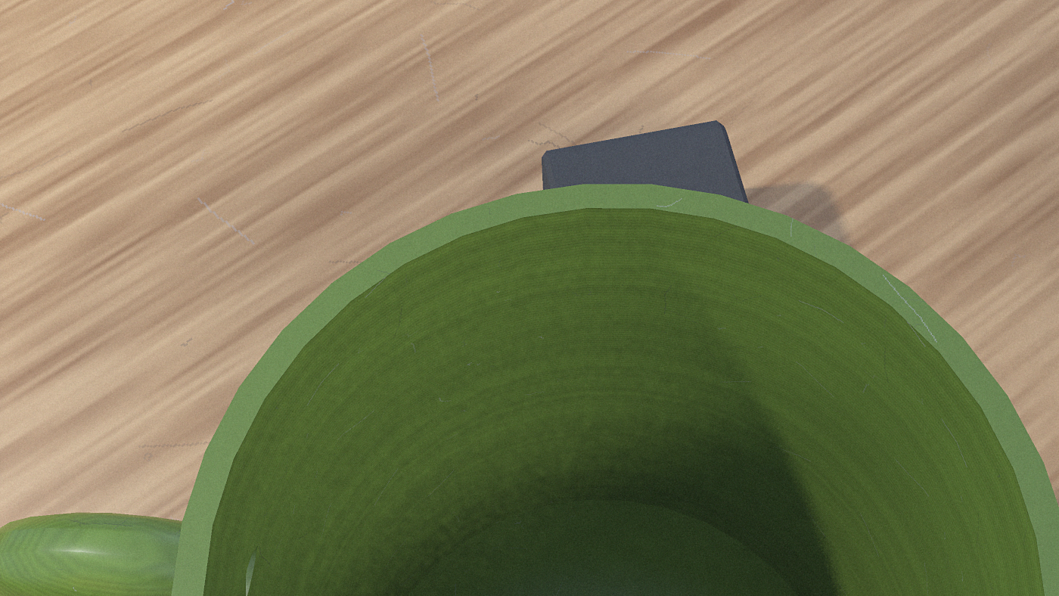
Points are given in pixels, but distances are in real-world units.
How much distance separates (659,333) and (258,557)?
5.6 centimetres

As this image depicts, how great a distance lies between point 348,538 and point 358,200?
9.6cm

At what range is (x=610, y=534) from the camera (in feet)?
0.748

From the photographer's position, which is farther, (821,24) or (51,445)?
(821,24)

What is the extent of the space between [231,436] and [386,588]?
0.082 m

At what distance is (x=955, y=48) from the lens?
0.275m

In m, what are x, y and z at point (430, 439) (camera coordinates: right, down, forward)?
(-0.013, 0.019, 0.184)

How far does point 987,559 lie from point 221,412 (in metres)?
0.145

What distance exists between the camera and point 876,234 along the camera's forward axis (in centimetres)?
25.6

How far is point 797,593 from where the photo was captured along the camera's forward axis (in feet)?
0.727

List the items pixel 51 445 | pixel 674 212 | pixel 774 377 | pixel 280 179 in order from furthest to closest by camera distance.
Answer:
pixel 280 179, pixel 51 445, pixel 774 377, pixel 674 212

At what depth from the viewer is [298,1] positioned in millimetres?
286

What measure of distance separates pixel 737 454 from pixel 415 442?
47 mm

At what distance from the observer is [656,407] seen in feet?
0.632

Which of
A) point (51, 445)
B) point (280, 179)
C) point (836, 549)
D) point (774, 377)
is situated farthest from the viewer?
point (280, 179)

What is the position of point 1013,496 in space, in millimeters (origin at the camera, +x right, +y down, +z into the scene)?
(46, 19, 132)

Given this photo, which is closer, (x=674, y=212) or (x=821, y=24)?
(x=674, y=212)

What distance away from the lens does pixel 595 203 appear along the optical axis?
0.146m

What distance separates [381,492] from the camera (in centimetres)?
18.4

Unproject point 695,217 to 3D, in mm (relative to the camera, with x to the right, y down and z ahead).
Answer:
(18, -9, 145)

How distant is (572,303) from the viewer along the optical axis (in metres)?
0.165

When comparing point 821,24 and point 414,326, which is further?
point 821,24

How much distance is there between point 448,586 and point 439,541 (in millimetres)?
10
